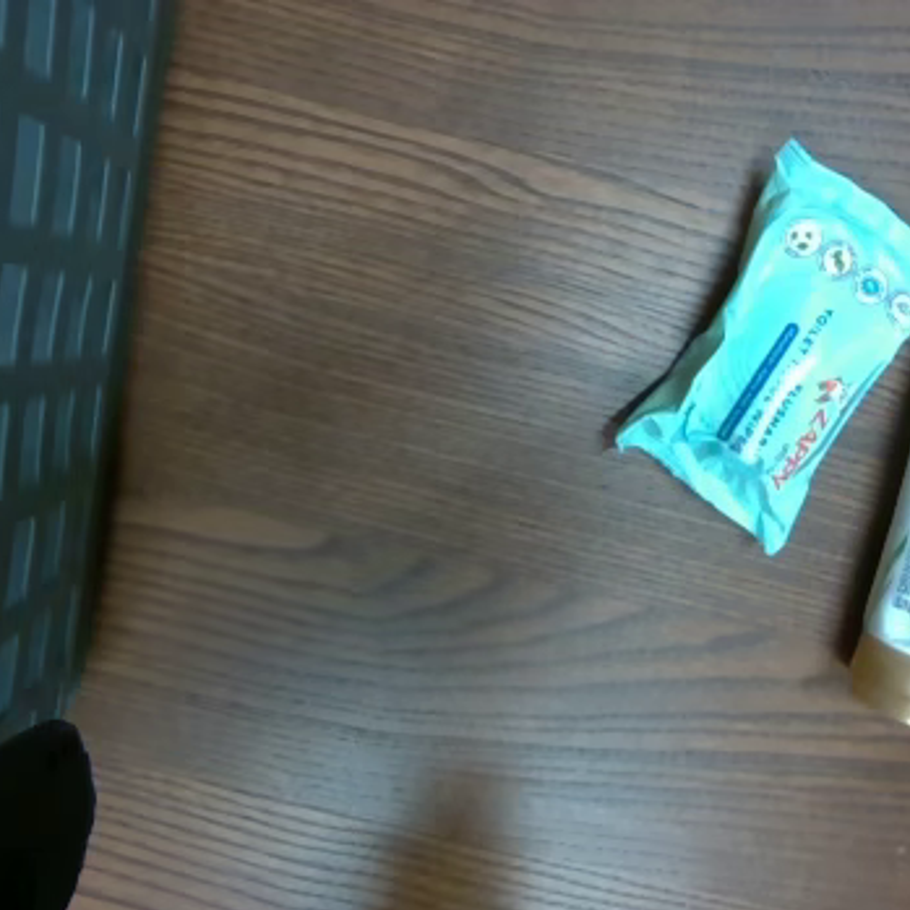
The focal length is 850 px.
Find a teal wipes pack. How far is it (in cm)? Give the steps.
Position in the image: (846, 277)
Edge pixels: (691, 485), (880, 201)
Apparent span = sqrt((880 - 691)^2 + (485 - 201)^2) = 341 px
Actual span: about 12.4 cm
Distance from the camera = focal length * actual span / apparent span = 850 * 12.4 / 341 = 30.9 cm
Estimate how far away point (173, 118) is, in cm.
32.3
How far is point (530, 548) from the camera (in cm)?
35.0
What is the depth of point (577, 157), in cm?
32.6
